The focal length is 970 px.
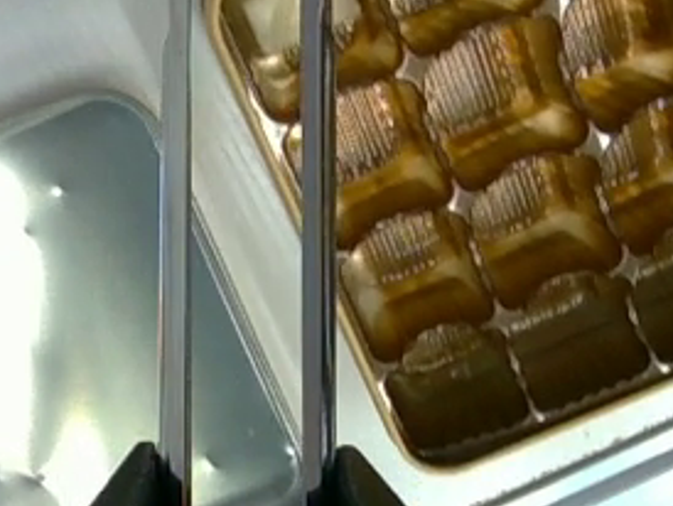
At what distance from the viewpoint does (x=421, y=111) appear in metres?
0.31

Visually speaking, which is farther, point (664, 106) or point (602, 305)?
point (602, 305)

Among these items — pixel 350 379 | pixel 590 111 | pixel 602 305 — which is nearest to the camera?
pixel 590 111

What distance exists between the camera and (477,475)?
1.293 ft

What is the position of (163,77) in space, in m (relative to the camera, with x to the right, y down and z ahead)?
(-0.056, -0.056, 0.313)

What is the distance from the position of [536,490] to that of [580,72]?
0.590ft

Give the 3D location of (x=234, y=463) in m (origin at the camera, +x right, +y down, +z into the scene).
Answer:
(-0.040, 0.082, 0.370)

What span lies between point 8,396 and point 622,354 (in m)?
0.22

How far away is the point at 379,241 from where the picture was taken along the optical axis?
31.0 centimetres

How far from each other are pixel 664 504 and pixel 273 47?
259 millimetres

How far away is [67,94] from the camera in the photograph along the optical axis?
12.48 inches

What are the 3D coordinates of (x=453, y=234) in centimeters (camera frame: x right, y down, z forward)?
(3.6, -0.5, 31.0)

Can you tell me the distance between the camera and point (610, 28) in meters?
0.31

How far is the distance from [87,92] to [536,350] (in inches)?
6.81

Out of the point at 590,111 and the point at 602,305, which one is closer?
the point at 590,111

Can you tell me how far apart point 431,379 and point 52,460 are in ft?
0.49

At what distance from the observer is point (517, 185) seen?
304 millimetres

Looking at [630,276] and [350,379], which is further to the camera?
[350,379]

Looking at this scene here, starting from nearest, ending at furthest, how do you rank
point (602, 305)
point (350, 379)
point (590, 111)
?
point (590, 111) → point (602, 305) → point (350, 379)

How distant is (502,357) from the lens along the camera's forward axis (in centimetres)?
32.9

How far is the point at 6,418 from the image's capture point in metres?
0.35

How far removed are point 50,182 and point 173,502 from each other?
0.22 m

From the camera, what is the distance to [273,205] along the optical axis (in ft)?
1.12
